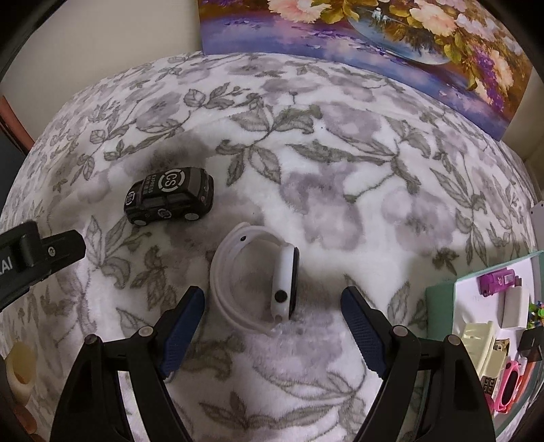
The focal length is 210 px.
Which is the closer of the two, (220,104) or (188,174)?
(188,174)

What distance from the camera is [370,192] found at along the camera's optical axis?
14.0 centimetres

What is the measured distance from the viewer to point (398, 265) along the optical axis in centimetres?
12.3

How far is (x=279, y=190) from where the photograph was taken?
0.466 feet

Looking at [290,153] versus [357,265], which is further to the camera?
[290,153]

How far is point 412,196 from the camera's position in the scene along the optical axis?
138mm

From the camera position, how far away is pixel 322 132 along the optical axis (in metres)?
0.16

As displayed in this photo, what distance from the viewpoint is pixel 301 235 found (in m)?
0.13

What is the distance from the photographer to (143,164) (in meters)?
0.15

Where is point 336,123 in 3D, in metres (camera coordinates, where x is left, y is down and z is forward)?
(-0.058, -0.097, 0.160)

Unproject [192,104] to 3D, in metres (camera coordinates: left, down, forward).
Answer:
(0.085, -0.141, 0.184)

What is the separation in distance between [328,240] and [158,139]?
0.583 feet

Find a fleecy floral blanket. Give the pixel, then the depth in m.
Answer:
[340, 177], 0.144 m

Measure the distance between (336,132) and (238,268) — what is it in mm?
137

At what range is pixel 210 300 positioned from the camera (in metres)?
0.12

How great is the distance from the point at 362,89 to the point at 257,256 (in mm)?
235

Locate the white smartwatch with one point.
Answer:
(258, 282)

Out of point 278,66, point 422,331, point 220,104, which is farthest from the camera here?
point 278,66

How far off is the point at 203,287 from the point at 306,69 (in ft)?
0.90
